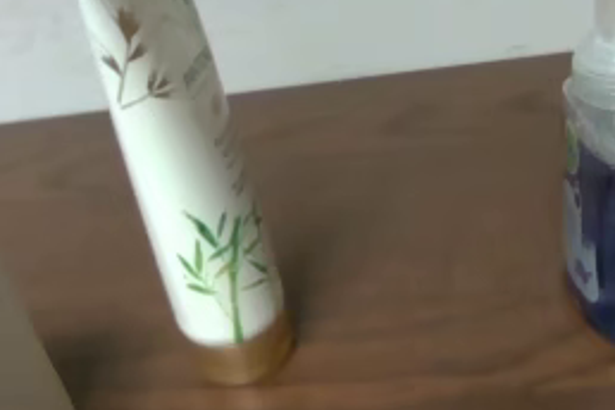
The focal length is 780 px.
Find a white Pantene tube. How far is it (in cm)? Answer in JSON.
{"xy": [153, 53], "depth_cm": 26.8}
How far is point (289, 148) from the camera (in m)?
0.531
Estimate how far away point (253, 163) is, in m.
0.520
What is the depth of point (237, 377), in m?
0.347
